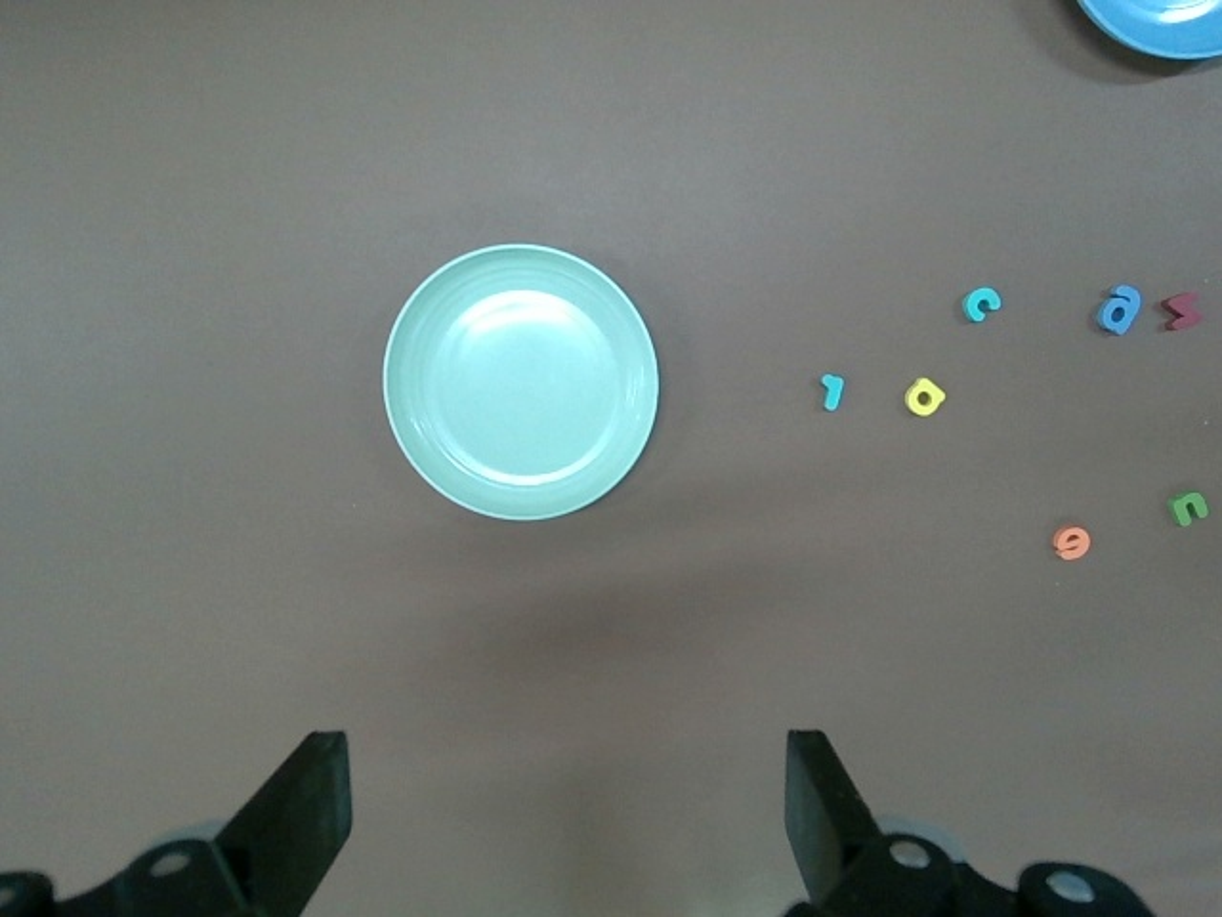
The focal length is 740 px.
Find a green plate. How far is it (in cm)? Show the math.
Position in the image: (522, 383)
Edges: (382, 383), (657, 383)
Apparent size = 657 - 382 = 275 px
Physical size ≈ 19.8 cm
Depth = focal length * physical size / apparent size = 740 * 19.8 / 275 = 53.3 cm
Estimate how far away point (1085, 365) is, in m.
0.56
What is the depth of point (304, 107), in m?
0.52
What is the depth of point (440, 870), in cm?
62.3
